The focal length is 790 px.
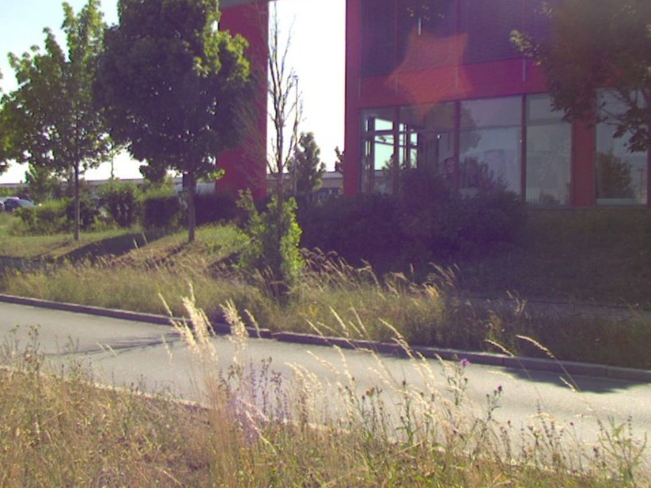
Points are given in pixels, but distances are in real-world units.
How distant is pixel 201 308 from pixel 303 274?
1.76m

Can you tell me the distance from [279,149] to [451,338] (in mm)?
4505

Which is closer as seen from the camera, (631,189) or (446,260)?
(446,260)

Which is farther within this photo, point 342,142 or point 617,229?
point 342,142

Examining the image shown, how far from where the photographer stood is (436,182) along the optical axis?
18.7 meters

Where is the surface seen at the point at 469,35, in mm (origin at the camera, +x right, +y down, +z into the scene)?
(4556, -6510, 25510)

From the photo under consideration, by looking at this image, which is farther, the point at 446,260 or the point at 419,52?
the point at 419,52

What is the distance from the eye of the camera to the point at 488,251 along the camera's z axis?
19.0 meters

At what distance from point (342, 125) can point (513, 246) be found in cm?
1093

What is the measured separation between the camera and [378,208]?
20485 millimetres

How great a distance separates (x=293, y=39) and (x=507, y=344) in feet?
19.6

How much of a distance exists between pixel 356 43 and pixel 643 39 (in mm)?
11726

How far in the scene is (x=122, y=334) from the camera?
10993mm

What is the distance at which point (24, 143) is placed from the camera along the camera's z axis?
24979 mm

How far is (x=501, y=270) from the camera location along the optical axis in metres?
17.3

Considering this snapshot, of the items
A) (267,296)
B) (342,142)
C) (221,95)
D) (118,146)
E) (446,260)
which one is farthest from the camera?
(342,142)

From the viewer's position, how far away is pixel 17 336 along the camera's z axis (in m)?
10.2

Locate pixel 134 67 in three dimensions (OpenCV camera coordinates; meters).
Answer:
(-5.14, -4.59, 20.61)

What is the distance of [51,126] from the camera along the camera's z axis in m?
25.4

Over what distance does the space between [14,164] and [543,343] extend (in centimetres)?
2090

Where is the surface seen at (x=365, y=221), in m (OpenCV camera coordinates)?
(0.91, -0.50, 18.55)

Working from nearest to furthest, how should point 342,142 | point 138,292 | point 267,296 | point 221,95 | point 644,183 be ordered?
point 267,296
point 138,292
point 221,95
point 644,183
point 342,142

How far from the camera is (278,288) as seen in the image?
12.5 meters
